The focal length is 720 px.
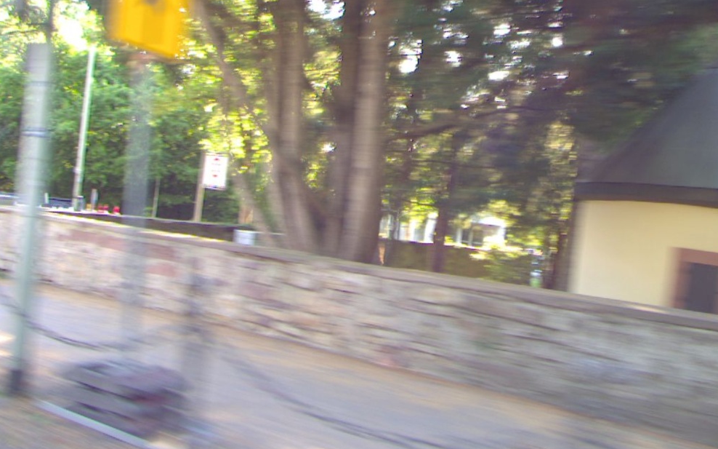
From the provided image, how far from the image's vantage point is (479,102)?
328 inches

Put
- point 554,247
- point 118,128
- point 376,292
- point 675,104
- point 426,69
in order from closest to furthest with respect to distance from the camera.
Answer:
point 376,292, point 426,69, point 675,104, point 554,247, point 118,128

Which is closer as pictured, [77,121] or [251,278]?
[251,278]

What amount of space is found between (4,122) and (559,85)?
101 feet

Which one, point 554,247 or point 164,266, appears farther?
point 554,247

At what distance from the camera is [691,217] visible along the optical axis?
9.11 meters

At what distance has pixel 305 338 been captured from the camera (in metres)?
7.41

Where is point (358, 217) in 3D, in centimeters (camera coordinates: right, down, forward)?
(0, -8, 840)

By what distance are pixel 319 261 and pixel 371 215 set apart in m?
1.20

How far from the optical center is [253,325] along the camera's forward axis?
25.8 ft

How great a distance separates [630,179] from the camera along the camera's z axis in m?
9.42

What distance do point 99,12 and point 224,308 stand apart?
3869 millimetres

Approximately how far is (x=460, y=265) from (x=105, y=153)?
16985 millimetres

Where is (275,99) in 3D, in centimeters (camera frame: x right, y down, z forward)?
(-103, -150, 901)

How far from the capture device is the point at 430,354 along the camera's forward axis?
6528 millimetres

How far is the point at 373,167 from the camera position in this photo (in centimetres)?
820

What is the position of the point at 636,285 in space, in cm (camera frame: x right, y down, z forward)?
(378, 80, 953)

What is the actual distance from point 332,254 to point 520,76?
3176 millimetres

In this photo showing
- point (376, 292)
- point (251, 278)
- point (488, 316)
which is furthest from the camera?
point (251, 278)

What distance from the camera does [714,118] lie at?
9584 mm

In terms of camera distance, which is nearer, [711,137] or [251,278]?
[251,278]

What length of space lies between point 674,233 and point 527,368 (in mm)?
4409

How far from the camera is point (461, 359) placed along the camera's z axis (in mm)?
6297
